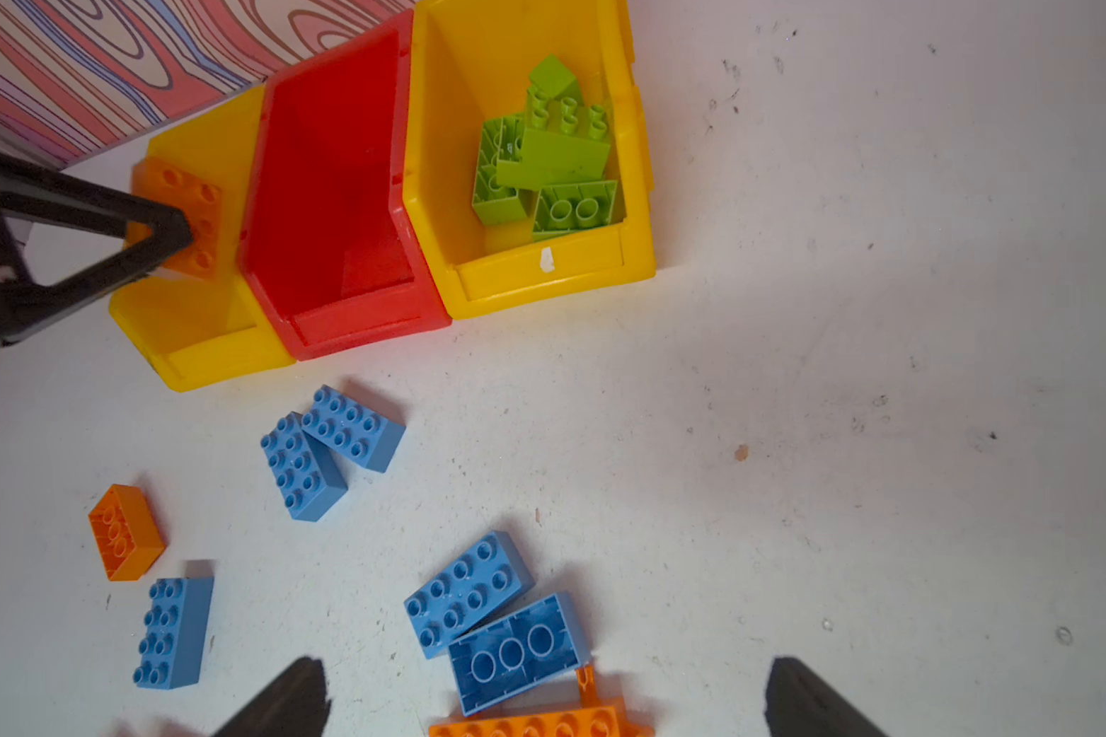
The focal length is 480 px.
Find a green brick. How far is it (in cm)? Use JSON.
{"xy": [574, 207], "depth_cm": 28.9}
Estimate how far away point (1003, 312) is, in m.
0.218
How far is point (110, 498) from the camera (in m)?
0.362
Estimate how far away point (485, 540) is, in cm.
24.6
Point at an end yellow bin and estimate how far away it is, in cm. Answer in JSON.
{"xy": [484, 36], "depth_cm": 30.5}
